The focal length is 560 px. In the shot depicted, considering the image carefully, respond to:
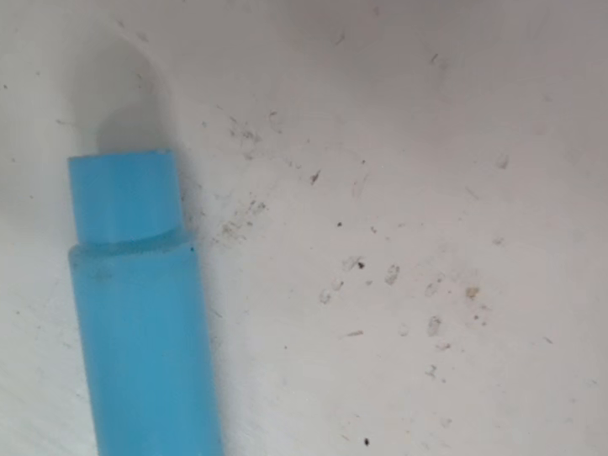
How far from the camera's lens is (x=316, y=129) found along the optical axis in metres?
0.16

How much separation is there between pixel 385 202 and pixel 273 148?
0.117 feet

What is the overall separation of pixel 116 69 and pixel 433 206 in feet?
0.31

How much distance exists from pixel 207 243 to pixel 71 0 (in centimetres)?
6.5

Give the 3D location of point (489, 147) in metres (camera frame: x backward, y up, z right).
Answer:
(-0.170, 0.021, 0.053)

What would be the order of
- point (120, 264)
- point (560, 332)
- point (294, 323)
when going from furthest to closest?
point (560, 332)
point (294, 323)
point (120, 264)

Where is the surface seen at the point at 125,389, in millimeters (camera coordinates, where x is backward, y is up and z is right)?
(-125, -35, -41)

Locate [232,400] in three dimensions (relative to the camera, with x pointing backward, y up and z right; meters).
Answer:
(-0.164, -0.048, -0.022)

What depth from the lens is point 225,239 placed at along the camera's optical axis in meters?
0.15

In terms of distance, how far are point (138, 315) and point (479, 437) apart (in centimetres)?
12.4

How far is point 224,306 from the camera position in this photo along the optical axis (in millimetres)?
159

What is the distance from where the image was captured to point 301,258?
162 mm

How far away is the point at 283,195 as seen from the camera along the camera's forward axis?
0.516ft

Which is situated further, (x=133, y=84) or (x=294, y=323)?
(x=294, y=323)

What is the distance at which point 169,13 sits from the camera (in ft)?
0.47

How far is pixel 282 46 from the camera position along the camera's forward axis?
0.493 ft

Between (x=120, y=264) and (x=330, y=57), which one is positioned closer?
(x=120, y=264)

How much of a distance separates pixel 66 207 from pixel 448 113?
10.7 centimetres

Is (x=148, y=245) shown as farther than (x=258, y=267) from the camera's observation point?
No

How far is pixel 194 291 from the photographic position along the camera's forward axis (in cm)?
13.2

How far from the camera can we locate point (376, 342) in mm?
172

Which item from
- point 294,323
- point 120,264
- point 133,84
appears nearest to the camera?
point 120,264
